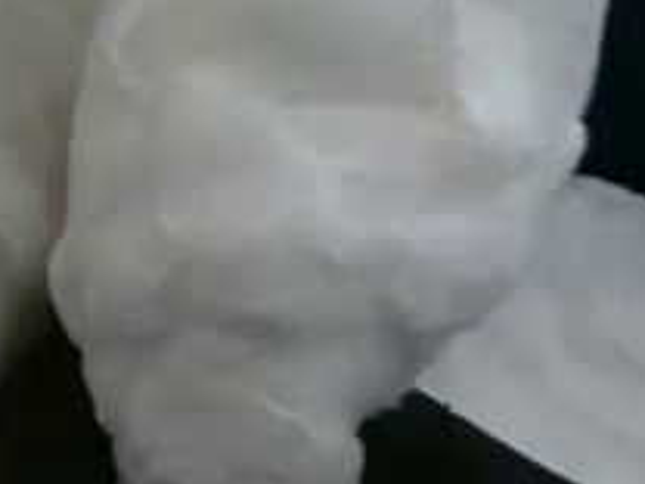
What's the camera's distance to the spot at pixel <116, 172>? In centimetres, please. The distance between the camera and the spot at pixel <116, 172> comes out to 7.1 cm.
Looking at this photo, what's the depth of the white cloth located at <231, 479>? In centimetres, please. From where the picture was taken, the white cloth located at <231, 479> is about 6.8 cm away.
I want to know how far the spot at pixel <432, 10> is from the camera. In centimetres, please. The spot at pixel <432, 10> lies at roughly 7.0 cm from the camera.
Checking: how far is the spot at pixel <370, 153> from my camera right now? In centimetres, please. The spot at pixel <370, 153> has a depth from the camera of 7.0 cm.
What's the length of the vector from the spot at pixel <44, 439> to the spot at pixel <370, 153>? In centimetres, please. Taking depth into account, the spot at pixel <44, 439> and the spot at pixel <370, 153> are 3.0 cm apart.
